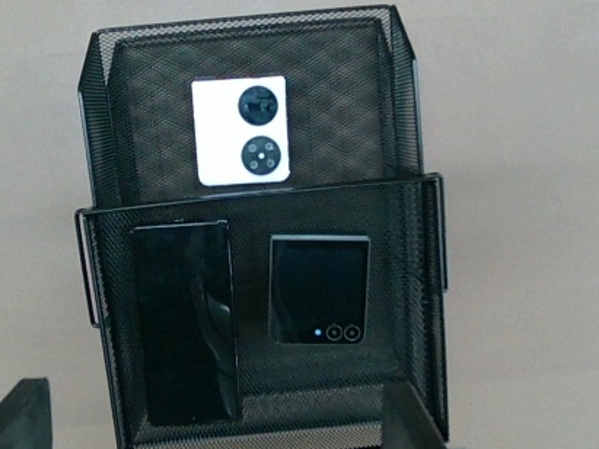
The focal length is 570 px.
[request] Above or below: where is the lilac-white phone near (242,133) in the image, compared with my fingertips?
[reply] Above
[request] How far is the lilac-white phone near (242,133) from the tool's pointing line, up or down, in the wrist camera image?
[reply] Up: 2.8 inches
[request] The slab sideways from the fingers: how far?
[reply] Left: 1.6 inches
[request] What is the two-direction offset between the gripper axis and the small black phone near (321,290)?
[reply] Right: 2.3 inches, down: 1.7 inches
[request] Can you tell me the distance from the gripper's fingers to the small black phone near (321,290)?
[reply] 10.1 inches
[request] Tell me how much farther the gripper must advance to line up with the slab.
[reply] 9.7 inches
